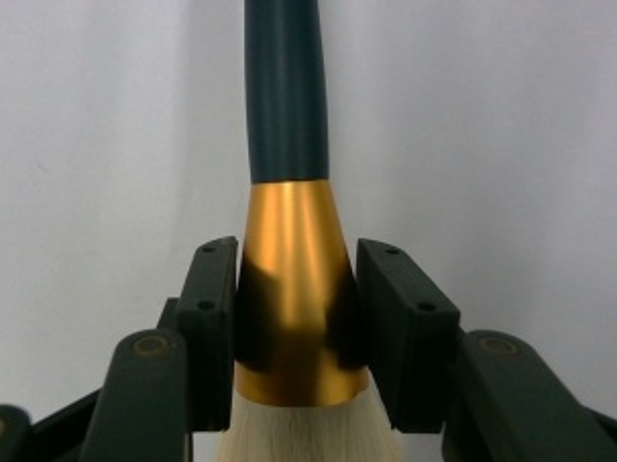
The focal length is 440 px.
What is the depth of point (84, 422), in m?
0.065
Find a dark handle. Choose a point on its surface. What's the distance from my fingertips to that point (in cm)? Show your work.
Where the fingertips would meet: pixel (300, 269), depth: about 11.2 cm
Dark handle: pixel (288, 92), depth: about 8.1 cm
Forward = object depth - fingertip depth = 8.1 - 11.2 = -3.1 cm
Right of the fingertips: about -0.5 cm
Down from the fingertips: about -3.5 cm
Distance = sqrt(forward^2 + right^2 + down^2) = sqrt((-3.1)^2 + (-0.5)^2 + (-3.5)^2) = 4.7 cm
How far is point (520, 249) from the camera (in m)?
0.124
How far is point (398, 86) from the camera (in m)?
0.117
